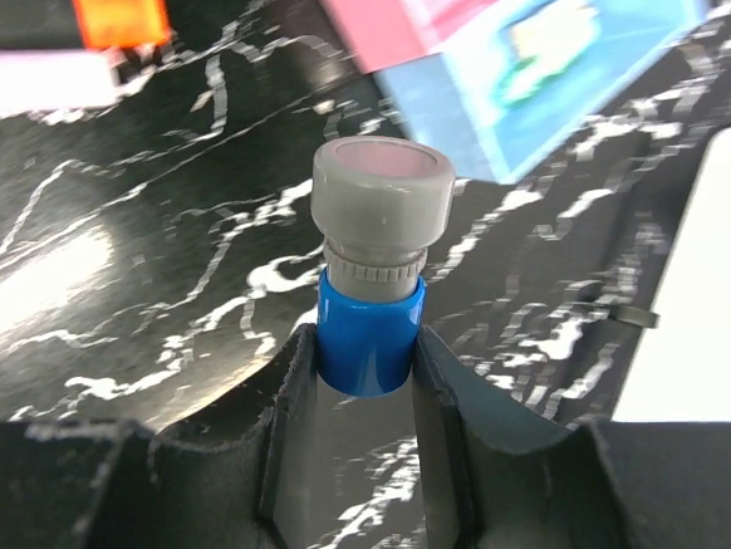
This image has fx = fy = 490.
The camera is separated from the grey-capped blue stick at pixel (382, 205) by 0.100 m.
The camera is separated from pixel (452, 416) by 0.081 m.
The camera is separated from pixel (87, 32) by 0.207 m.
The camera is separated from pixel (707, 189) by 0.382 m.
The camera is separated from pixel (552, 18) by 0.301 m.
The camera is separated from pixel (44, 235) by 0.228 m.
